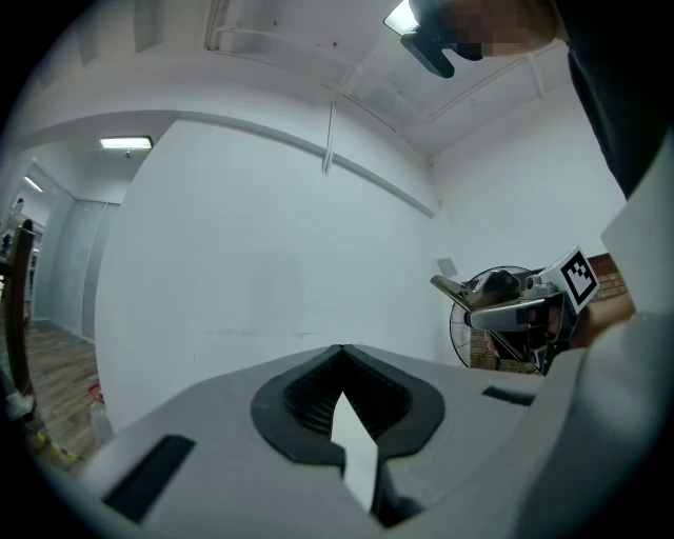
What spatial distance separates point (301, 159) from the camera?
859 millimetres

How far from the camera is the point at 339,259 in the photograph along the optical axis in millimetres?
856

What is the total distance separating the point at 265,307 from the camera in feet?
2.08

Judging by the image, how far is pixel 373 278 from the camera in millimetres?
949

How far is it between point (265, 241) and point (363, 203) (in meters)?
0.69

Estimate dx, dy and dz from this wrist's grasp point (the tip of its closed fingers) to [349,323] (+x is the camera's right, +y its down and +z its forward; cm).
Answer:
(5.5, 24.0, 70.2)

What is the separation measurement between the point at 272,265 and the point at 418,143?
2.25m

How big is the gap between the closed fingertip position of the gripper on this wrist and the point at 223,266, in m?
0.67

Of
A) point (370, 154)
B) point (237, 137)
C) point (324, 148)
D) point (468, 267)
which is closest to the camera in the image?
point (237, 137)

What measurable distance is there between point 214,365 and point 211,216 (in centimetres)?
62.9

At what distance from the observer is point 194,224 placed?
0.53 meters

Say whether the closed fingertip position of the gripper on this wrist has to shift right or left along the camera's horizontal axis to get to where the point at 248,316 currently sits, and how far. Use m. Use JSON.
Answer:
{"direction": "left", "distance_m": 0.375}

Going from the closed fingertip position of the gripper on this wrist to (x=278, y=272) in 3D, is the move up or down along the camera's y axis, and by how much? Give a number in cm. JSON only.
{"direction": "up", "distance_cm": 3.6}

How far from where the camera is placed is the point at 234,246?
2.006 feet

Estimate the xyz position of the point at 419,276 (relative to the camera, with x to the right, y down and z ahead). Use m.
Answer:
(0.665, 0.066, 1.200)

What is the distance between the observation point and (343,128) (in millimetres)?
1036

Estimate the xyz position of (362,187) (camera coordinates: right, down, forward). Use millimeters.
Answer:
(183, -578, 1063)

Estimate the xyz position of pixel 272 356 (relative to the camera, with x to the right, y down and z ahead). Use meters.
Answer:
(-0.277, 0.377, 0.601)

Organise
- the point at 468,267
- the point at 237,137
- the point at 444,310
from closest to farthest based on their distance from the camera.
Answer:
the point at 237,137 < the point at 468,267 < the point at 444,310

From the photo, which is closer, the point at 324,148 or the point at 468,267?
the point at 324,148

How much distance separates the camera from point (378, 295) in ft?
3.10

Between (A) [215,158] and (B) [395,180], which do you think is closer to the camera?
(A) [215,158]

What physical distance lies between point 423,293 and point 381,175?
3.281 feet

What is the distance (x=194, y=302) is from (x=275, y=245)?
16.56 inches

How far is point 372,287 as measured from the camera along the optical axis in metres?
0.93

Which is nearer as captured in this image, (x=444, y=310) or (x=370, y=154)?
(x=370, y=154)

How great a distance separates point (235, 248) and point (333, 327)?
1.920ft
